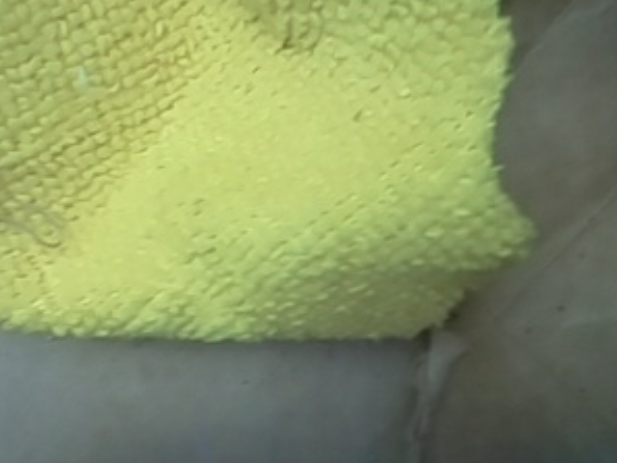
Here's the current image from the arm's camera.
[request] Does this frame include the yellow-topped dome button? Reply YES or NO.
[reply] NO
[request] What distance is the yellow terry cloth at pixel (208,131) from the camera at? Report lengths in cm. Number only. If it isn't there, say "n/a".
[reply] 9.6
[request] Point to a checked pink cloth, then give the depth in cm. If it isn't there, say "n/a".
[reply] n/a
